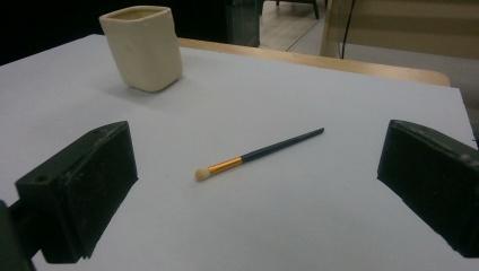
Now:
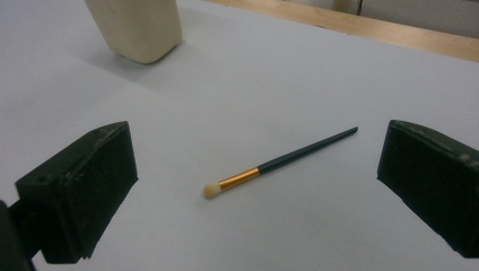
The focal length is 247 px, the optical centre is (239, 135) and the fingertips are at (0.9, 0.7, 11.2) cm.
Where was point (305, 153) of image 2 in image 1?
[281, 146]
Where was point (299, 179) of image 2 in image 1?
[276, 165]
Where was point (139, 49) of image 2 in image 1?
[147, 78]
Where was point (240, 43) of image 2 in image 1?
[230, 76]
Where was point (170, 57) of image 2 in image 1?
[172, 87]
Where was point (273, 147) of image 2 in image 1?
[255, 143]
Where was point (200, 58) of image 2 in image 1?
[197, 87]
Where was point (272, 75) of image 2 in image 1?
[256, 96]
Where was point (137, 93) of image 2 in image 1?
[143, 112]
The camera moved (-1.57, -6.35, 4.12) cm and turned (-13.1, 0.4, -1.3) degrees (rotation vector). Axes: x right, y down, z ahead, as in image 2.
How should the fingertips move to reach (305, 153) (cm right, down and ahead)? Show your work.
Match in image 1: (281, 146)
Lens distortion: small
Without the rotation = (281, 146) rotated by (13.1, -0.4, 1.3) degrees = (280, 90)
Disparity in y = 90 − 153 = -63 px
Pixels from centre = 90 − 135 = -45 px
Depth = (focal length × move down − pixels from centre × move ahead) / disparity = (247 × (-6.35) − (-45) × 4.12) / (-63) = (-1568.45 − (-185.4)) / (-63) = -1383.05 / (-63) = 22.0 cm
Right of the camera = (x − centre x) × depth / focal length = (305 − 239) × 22.0 / 247 = 5.9 cm
Down from the camera = (y − centre y) × depth / focal length = (153 − 135) × 22.0 / 247 = 1.6 cm
From the fingertips = (right, down, depth) − fingertips = (5.9, 1.6, 22.0) − (0.9, 0.7, 11.2) = (5.0, 0.9, 10.8) cm
Would closing now pinch that exact spot? no
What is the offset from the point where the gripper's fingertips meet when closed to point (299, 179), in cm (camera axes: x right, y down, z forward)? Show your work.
Match in image 1: (276, 165)
Lens distortion: small
Without the rotation = (276, 165) rotated by (13.1, -0.4, 1.3) degrees = (274, 109)
Disparity in y = 109 − 179 = -70 px
Pixels from centre = 109 − 135 = -26 px
Depth = (focal length × move down − pixels from centre × move ahead) / disparity = (247 × (-6.35) − (-26) × 4.12) / (-70) = (-1568.45 − (-107.12)) / (-70) = -1461.33 / (-70) = 20.9 cm
Right of the camera = (x − centre x) × depth / focal length = (299 − 239) × 20.9 / 247 = 5.1 cm
Down from the camera = (y − centre y) × depth / focal length = (179 − 135) × 20.9 / 247 = 3.7 cm
From the fingertips = (right, down, depth) − fingertips = (5.1, 3.7, 20.9) − (0.9, 0.7, 11.2) = (4.2, 3.0, 9.7) cm
Would closing now pinch that exact spot? no
